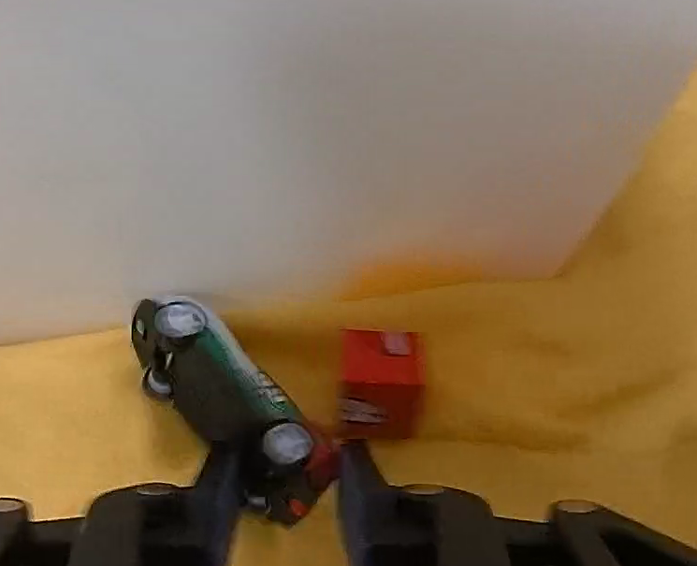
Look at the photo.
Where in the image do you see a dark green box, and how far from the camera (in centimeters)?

no dark green box visible

What distance is pixel (594, 67) from the camera at, in centimeters? Number only.

13.7

Where along the depth axis is the white translucent plastic bin at (147, 86), counting from the camera, in centimeters? Number only.

11.5

What's the distance to pixel (52, 194) from the camera position, in centimeters? Number only.

13.3

